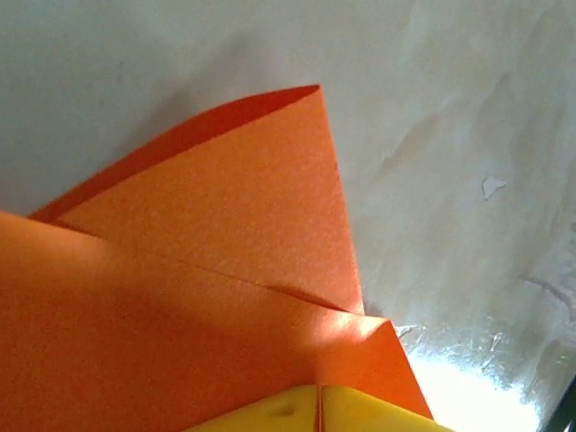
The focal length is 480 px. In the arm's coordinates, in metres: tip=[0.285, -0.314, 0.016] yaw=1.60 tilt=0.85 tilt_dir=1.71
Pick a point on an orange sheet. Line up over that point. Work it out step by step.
Orange sheet: pixel (178, 304)
Going straight down, the gripper lands at: (307, 401)
Offset right in the picture ≈ -0.027 m
Offset up in the picture ≈ 0.034 m
Picture right, in the arm's axes = (cos(yaw), sin(yaw)) = (cos(1.60), sin(1.60)) = (-0.029, 1.000)
Picture up, in the arm's axes = (-sin(yaw), cos(yaw)) = (-1.000, -0.029)
Move = offset right × picture right + offset up × picture up = -0.027 × (-0.029, 1.000) + 0.034 × (-1.000, -0.029) = (-0.033, -0.028) m
Target = tip + move = (0.285, -0.314) + (-0.033, -0.028) = (0.252, -0.342) m
Length of the move = √((-0.033)² + (-0.028)²) = 0.043 m
Lined up to begin with (within 0.02 m)? 0.043 ≥ 0.02, so no
